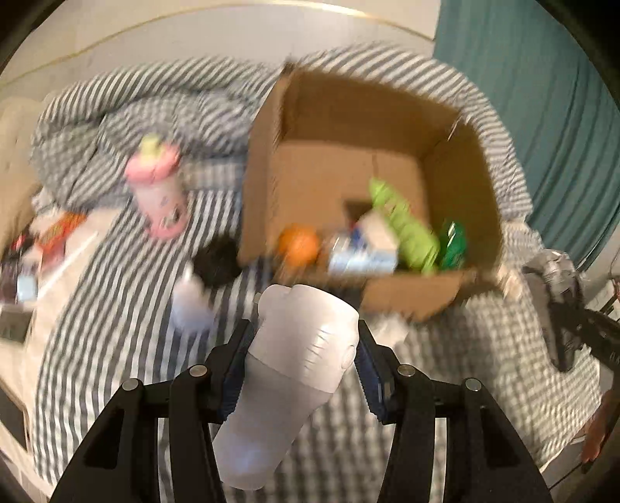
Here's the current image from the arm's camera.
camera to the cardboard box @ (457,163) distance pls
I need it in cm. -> Around 28.6 centimeters
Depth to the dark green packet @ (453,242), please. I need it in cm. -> Around 24.8 centimeters
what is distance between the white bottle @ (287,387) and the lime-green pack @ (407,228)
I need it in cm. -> Around 23.1 centimeters
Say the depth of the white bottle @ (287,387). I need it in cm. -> Around 8.5 centimeters
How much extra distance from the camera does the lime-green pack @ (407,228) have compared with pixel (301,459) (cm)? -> Around 9.3 centimeters
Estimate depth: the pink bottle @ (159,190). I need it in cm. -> Around 27.6 centimeters
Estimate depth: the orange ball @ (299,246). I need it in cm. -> Around 28.3 centimeters
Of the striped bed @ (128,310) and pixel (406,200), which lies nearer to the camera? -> The striped bed @ (128,310)
